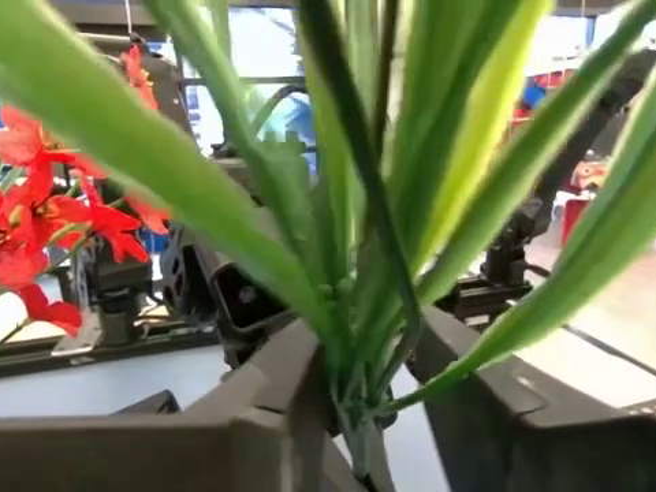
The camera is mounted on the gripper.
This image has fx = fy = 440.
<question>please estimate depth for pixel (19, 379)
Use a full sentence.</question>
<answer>The distance between the lens and pixel (19, 379) is 0.556 meters.</answer>
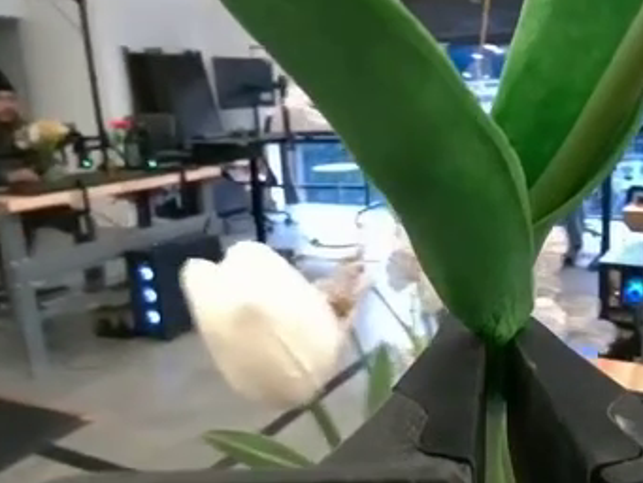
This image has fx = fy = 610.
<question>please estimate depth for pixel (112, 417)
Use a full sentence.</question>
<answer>The distance between the lens and pixel (112, 417) is 2.612 meters.</answer>
